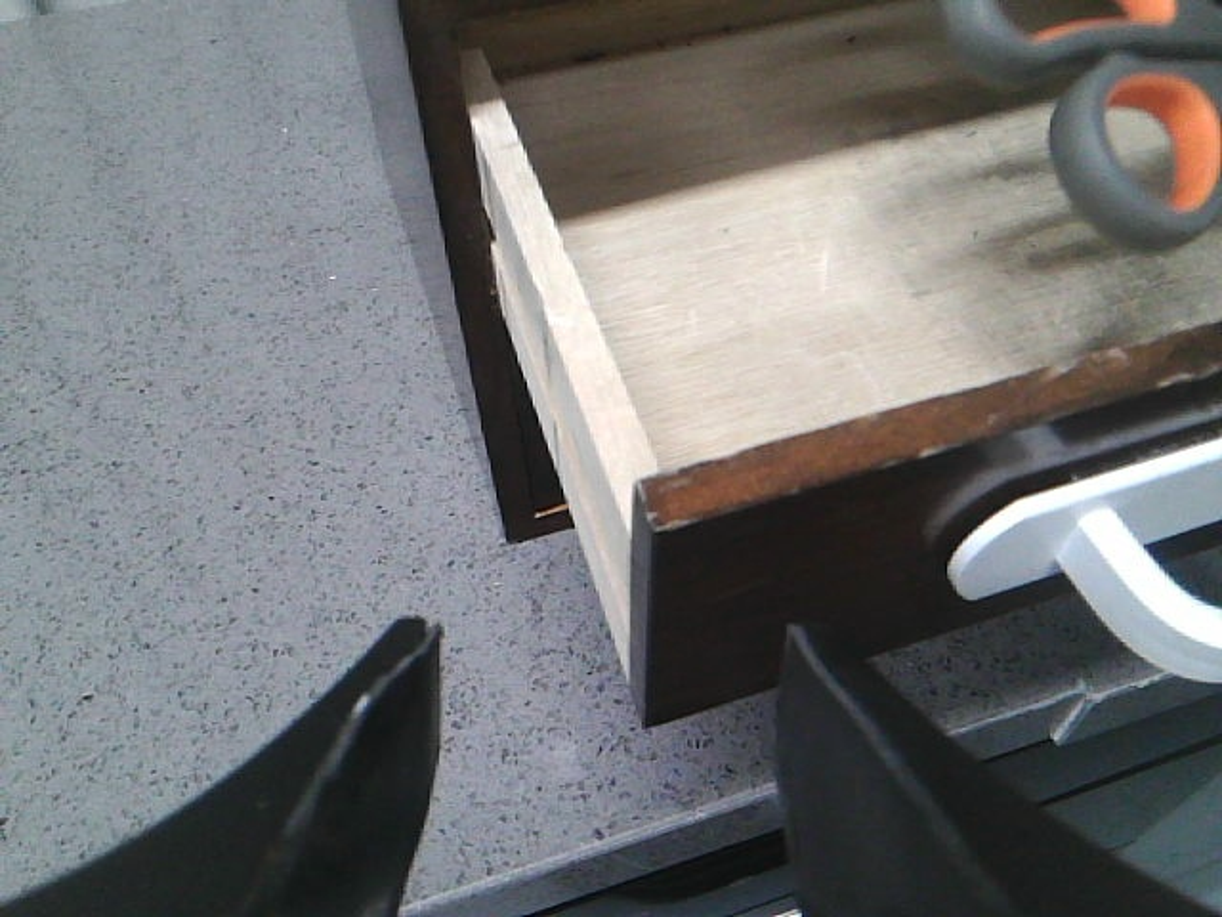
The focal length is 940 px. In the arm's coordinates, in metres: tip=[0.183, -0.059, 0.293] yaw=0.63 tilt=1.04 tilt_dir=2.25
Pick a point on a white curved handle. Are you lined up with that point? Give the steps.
White curved handle: at (1108, 554)
Going straight down, the gripper lands: below the picture
Error right in the picture ≈ 0.082 m
Error up in the picture ≈ 0.036 m
Picture right, in the arm's axes = (cos(yaw), sin(yaw)) = (cos(0.63), sin(0.63)) = (0.808, 0.589)
Picture up, in the arm's axes = (-sin(yaw), cos(yaw)) = (-0.589, 0.808)
Move = error right × picture right + error up × picture up = 0.082 × (0.808, 0.589) + 0.036 × (-0.589, 0.808) = (0.045, 0.077) m
Goal = tip + move = (0.183, -0.059) + (0.045, 0.077) = (0.228, 0.018) m
Length of the move = √(0.045² + 0.077²) = 0.089 m
Lined up (within 0.02 m)? 0.089 ≥ 0.02, so no
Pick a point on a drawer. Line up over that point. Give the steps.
Drawer: at (573, 363)
Going straight down, the gripper lands: below the picture
Error right in the picture ≈ -0.009 m
Error up in the picture ≈ 0.073 m
Picture right, in the arm's axes = (cos(yaw), sin(yaw)) = (cos(0.63), sin(0.63)) = (0.808, 0.589)
Picture up, in the arm's axes = (-sin(yaw), cos(yaw)) = (-0.589, 0.808)
Move = error right × picture right + error up × picture up = -0.009 × (0.808, 0.589) + 0.073 × (-0.589, 0.808) = (-0.050, 0.054) m
Goal = tip + move = (0.183, -0.059) + (-0.050, 0.054) = (0.133, -0.005) m
Length of the move = √((-0.050)² + 0.054²) = 0.074 m
Lined up before the move (within 0.02 m)? 0.074 ≥ 0.02, so no
